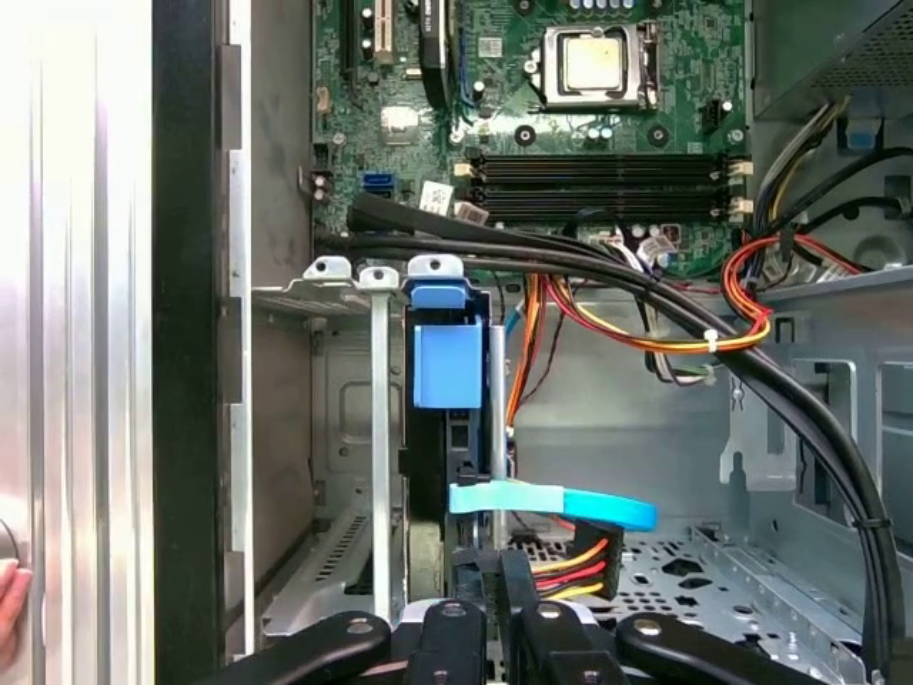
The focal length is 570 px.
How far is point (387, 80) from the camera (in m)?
0.318
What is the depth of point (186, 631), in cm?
16.1
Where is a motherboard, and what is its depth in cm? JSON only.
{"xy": [531, 114], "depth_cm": 31.7}
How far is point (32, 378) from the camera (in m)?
0.339
